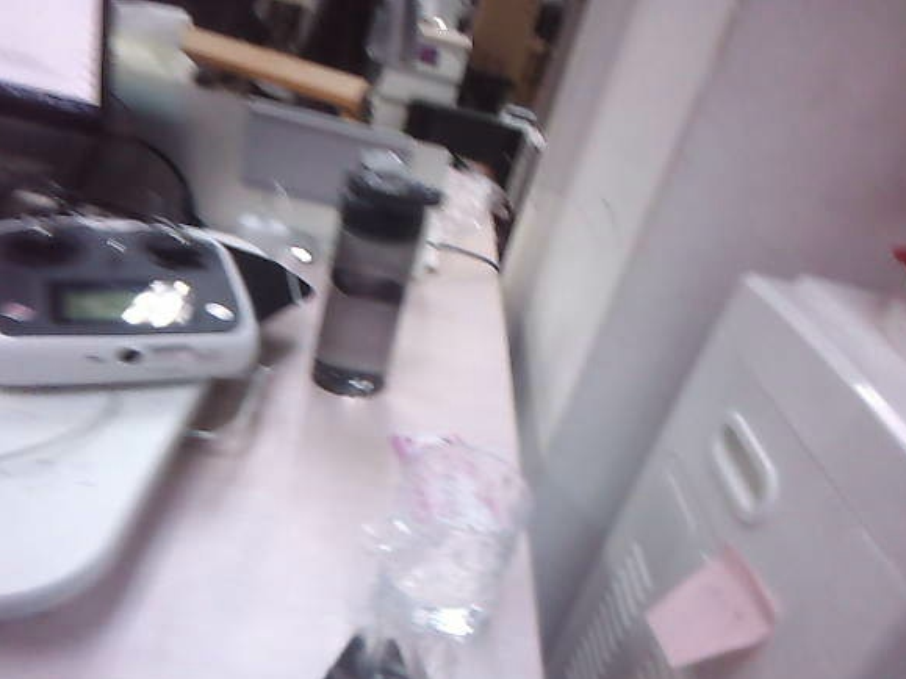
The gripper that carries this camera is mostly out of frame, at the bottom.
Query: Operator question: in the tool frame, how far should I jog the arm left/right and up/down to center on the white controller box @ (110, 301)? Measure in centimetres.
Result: In gripper coordinates, pointing the fingers straight at the white controller box @ (110, 301) calls for a shift of 20.4 centimetres to the left and 10.1 centimetres down.
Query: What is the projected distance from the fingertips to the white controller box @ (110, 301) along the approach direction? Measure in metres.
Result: The white controller box @ (110, 301) is 0.358 metres ahead.
